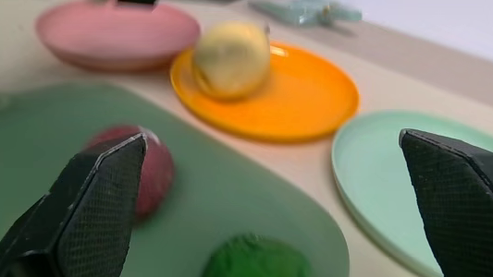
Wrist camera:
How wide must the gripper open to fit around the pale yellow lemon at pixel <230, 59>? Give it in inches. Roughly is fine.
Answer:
3
